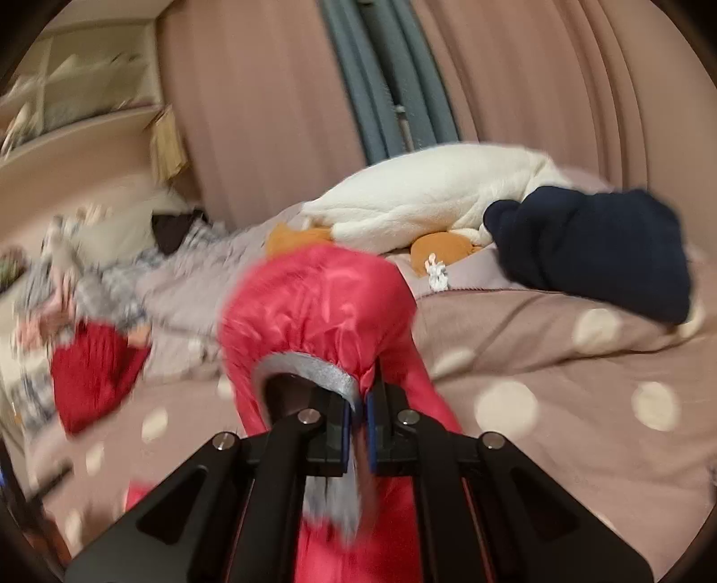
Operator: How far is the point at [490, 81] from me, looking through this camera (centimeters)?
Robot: 66.6 centimeters
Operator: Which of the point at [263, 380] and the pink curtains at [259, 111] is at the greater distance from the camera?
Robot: the pink curtains at [259, 111]
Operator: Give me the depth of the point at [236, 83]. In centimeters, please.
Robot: 96.8 centimeters
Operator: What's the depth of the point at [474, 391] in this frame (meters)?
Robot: 0.274 meters
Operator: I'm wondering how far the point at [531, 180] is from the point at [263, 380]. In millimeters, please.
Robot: 544 millimeters
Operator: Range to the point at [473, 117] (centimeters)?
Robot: 76.6 centimeters
